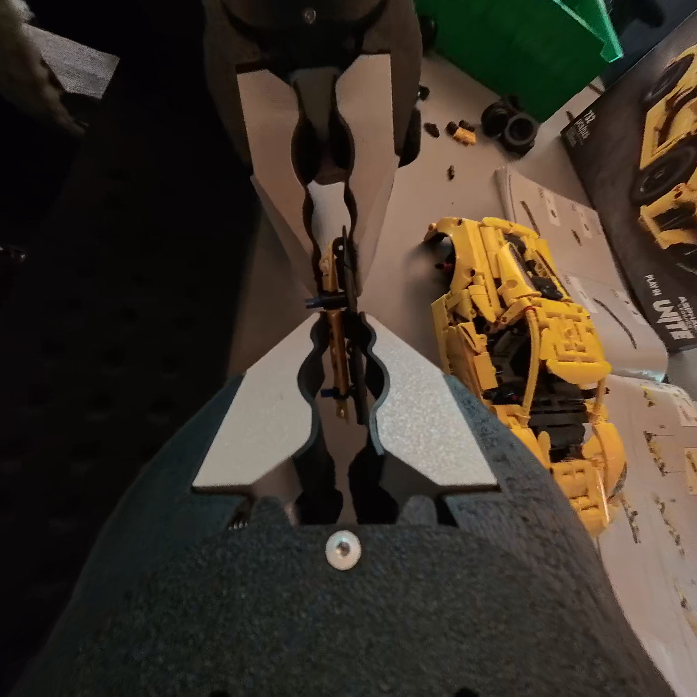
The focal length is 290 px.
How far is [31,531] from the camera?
113 millimetres

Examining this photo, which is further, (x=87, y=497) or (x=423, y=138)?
(x=423, y=138)

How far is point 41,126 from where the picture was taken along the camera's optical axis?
6.92 inches

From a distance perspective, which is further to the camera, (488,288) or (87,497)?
(488,288)

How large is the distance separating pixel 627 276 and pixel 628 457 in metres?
0.282

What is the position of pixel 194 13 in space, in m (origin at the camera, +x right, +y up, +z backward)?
(-0.103, 0.223, -0.194)

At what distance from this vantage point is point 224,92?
12.6cm

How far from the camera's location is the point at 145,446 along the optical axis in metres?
0.135

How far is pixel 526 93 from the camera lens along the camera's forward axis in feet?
1.447

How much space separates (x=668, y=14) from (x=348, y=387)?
131.3cm

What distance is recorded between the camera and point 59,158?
188 mm

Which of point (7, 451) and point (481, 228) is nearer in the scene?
point (7, 451)

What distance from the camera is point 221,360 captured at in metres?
0.169

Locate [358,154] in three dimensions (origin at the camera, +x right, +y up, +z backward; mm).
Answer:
(4, 86, -130)

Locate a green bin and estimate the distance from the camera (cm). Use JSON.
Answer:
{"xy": [520, 49], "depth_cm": 39.5}

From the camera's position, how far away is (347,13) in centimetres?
11.9

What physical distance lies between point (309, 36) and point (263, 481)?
6.81 inches

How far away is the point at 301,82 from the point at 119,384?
170mm
